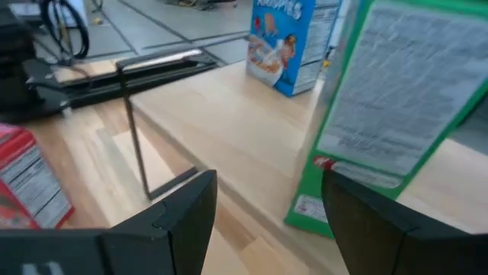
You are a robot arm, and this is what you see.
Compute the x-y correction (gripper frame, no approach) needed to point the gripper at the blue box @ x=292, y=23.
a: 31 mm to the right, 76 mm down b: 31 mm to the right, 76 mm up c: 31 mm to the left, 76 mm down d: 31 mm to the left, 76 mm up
b
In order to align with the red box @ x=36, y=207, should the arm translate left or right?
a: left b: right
a
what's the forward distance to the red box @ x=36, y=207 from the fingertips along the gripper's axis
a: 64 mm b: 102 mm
b
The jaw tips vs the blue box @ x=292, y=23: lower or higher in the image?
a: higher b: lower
b
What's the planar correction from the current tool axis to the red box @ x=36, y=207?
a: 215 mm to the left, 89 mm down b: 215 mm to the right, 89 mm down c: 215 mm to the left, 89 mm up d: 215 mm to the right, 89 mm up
a
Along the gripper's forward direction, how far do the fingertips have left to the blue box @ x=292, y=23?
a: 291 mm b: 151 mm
b
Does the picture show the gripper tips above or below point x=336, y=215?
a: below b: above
b
